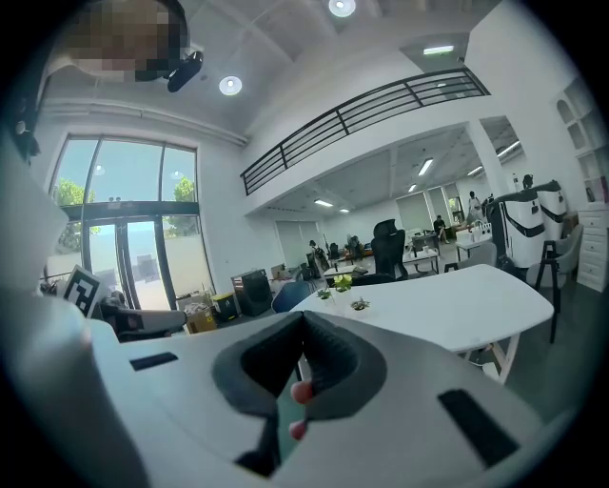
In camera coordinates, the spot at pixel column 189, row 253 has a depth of 2.8 metres.
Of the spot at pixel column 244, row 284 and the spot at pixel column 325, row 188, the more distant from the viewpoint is the spot at pixel column 325, row 188.
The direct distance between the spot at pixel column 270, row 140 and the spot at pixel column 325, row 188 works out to 2.0 metres.
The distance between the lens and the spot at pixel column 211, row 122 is 2.8 metres.
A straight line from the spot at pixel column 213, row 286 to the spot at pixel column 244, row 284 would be 1.1 metres long.
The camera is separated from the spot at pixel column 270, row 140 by 3.3 metres.
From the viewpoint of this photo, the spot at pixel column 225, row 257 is 3.1 metres away.
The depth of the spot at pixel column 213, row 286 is 3.0 metres.
